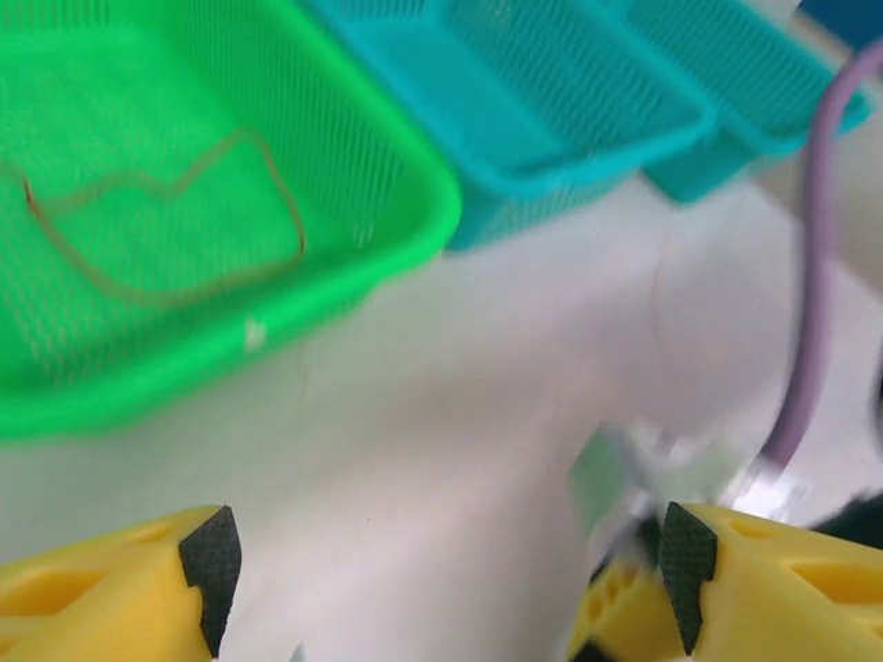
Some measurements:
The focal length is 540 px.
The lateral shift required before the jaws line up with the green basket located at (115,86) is 24 centimeters left.
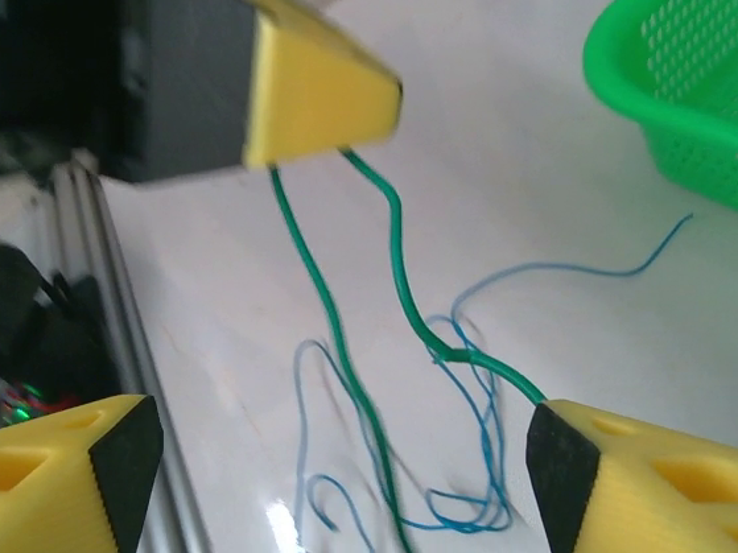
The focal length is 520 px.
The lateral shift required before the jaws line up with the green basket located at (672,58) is 20 centimeters right.
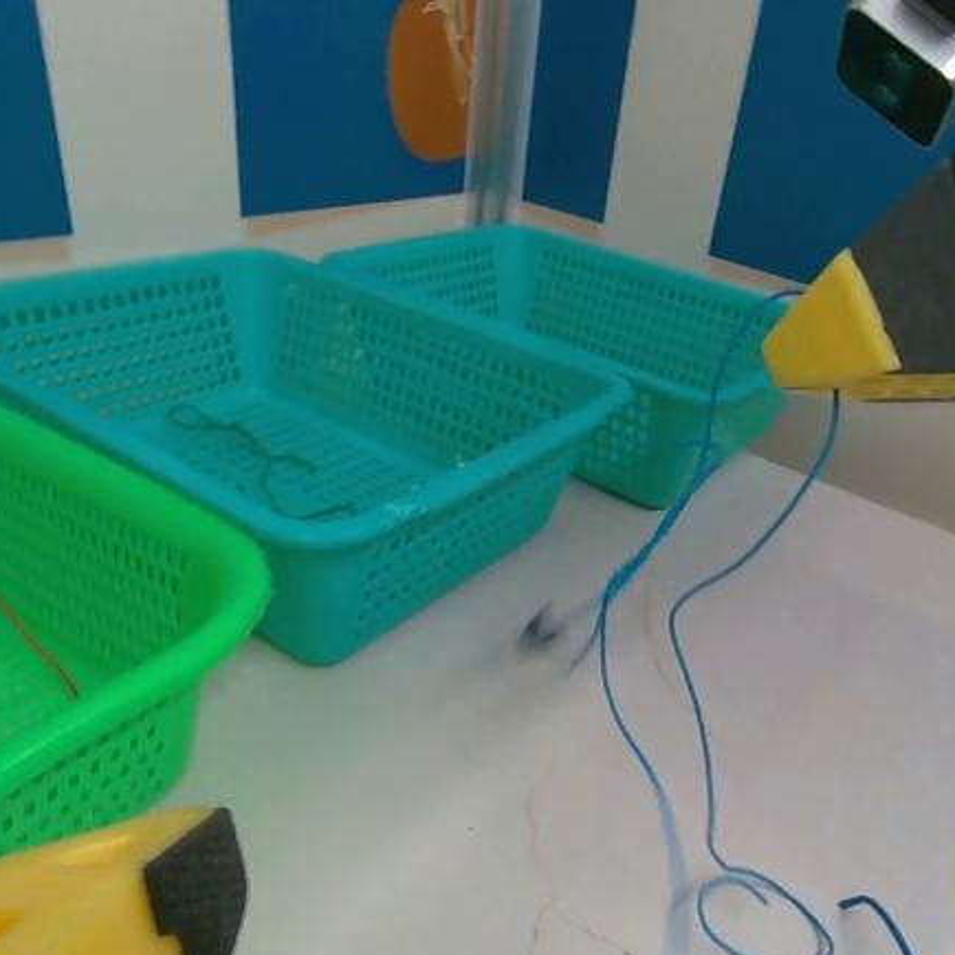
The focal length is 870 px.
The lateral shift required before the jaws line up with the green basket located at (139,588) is 19 centimeters left.
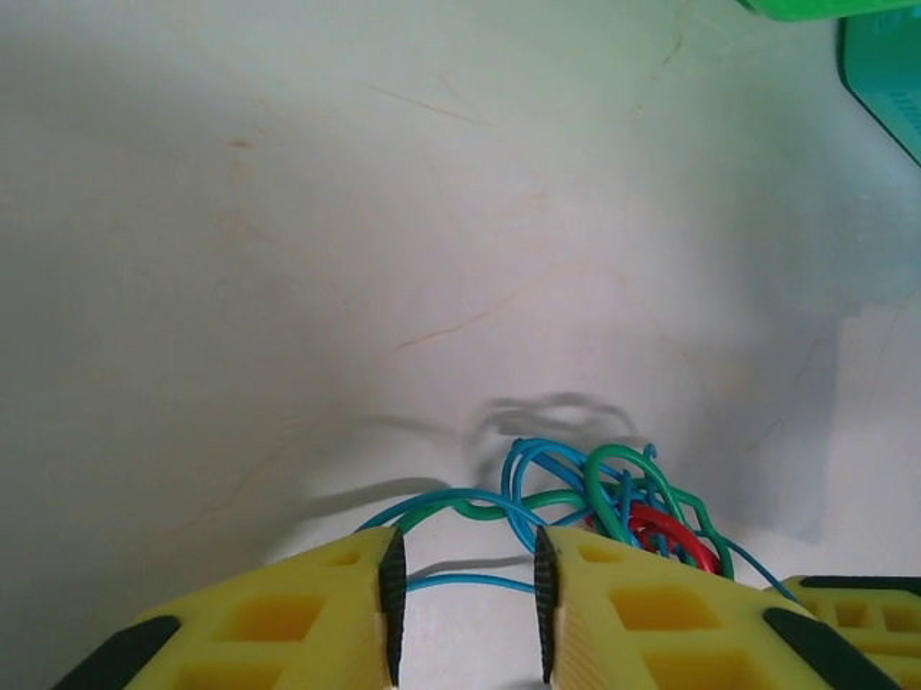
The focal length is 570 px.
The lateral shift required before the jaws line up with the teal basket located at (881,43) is 18 centimeters right.
